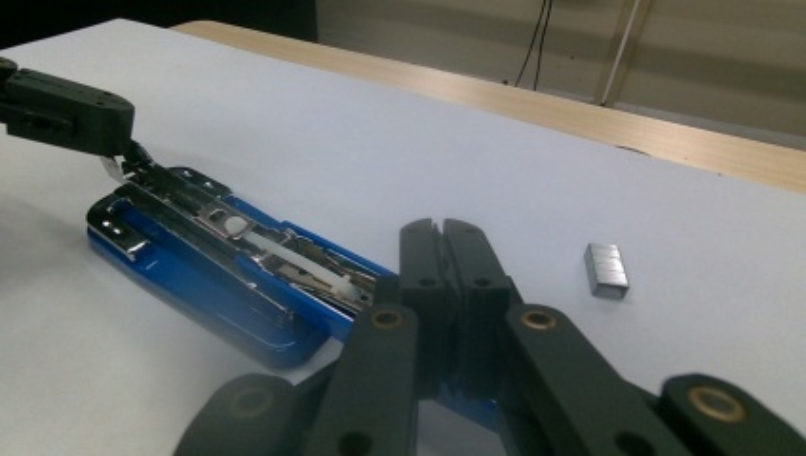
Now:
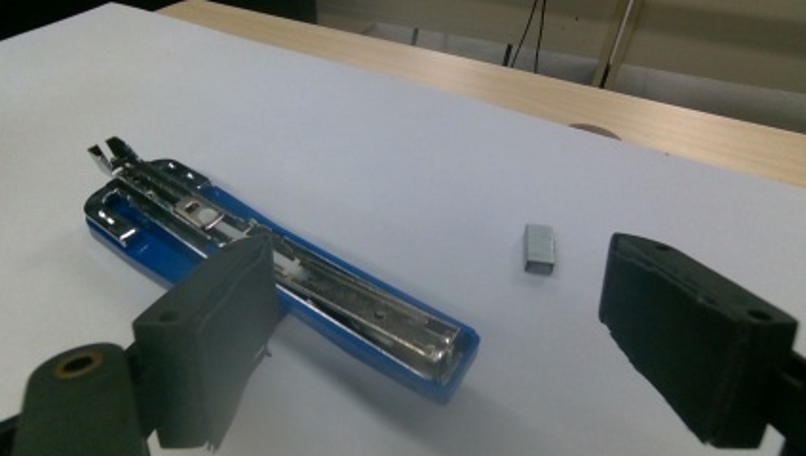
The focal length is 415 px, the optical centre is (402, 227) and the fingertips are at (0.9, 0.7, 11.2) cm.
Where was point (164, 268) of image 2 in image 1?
[178, 287]
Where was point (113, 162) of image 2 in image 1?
[123, 166]
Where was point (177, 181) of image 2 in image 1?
[198, 188]
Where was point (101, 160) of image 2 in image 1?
[112, 164]
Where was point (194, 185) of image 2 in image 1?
[215, 194]
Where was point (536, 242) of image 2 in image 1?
[603, 263]
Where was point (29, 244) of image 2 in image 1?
[17, 256]
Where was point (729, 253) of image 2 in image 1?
out of view
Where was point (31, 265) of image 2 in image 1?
[17, 280]
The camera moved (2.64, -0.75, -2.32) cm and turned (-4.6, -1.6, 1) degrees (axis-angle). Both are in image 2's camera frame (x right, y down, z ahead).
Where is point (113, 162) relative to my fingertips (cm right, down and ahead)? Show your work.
Match in image 1: (123, 166)
Lens distortion: small
With the camera's turn undone = (123, 166) rotated by (4.6, 1.6, -1) degrees = (134, 138)
Disparity in y = 138 − 162 = -24 px
Pixels from centre = 138 − 227 = -89 px
Depth = (focal length × move down − pixels from centre × move ahead) ÷ disparity = (415 × (-0.75) − (-89) × (-2.32)) ÷ (-24) = (-311.25 − 206.48) ÷ (-24) = -517.73 ÷ (-24) = 21.6 cm
Right of the camera ≈ -15.3 cm
Down from the camera ≈ -3.4 cm
Offset = (right, down, depth) − fingertips = (-15.3, -3.4, 21.6) − (0.9, 0.7, 11.2) = (-16.2, -4.1, 10.4) cm
Would the fingertips close on that exact spot? no
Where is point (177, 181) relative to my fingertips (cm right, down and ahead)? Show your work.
Match in image 1: (198, 188)
Lens distortion: small
With the camera's turn undone = (198, 188) rotated by (4.6, 1.6, -1) degrees = (209, 158)
Disparity in x = 209 − 177 = 32 px
Pixels from centre = 209 − 402 = -193 px
Depth = (focal length × move right − pixels from centre × move ahead) ÷ disparity = (415 × 2.64 − (-193) × (-2.32)) ÷ 32 = (1095.6 − 447.76) ÷ 32 = 647.84 ÷ 32 = 20.2 cm
Right of the camera = (x − centre x) × depth ÷ focal length = (177 − 402) × 20.2 ÷ 415 = -11.0 cm
Down from the camera = (y − centre y) × depth ÷ focal length = (181 − 227) × 20.2 ÷ 415 = -2.2 cm
Offset = (right, down, depth) − fingertips = (-11.0, -2.2, 20.2) − (0.9, 0.7, 11.2) = (-11.9, -2.9, 9.0) cm
Would the fingertips close on that exact spot? no
